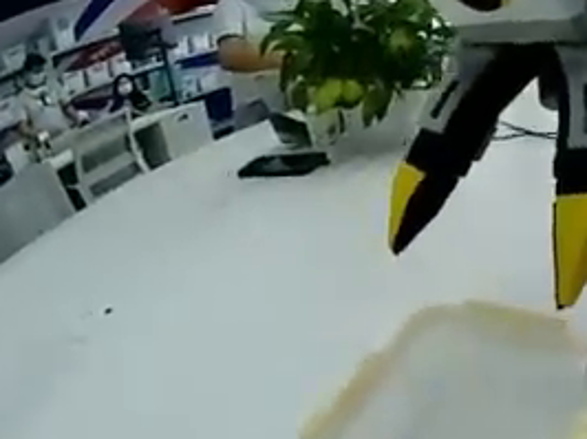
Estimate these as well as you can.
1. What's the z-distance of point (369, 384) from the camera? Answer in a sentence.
Seen from the camera, point (369, 384) lies at a depth of 297mm.
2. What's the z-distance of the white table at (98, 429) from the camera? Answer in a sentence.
Seen from the camera, the white table at (98, 429) lies at a depth of 324mm.
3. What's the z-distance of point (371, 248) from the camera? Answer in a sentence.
Seen from the camera, point (371, 248) lies at a depth of 485mm.
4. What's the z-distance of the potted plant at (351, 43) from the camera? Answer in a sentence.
Seen from the camera, the potted plant at (351, 43) lies at a depth of 766mm.
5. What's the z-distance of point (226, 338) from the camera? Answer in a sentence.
Seen from the camera, point (226, 338) lies at a depth of 392mm.
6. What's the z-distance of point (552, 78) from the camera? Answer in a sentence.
Seen from the camera, point (552, 78) lies at a depth of 206mm.
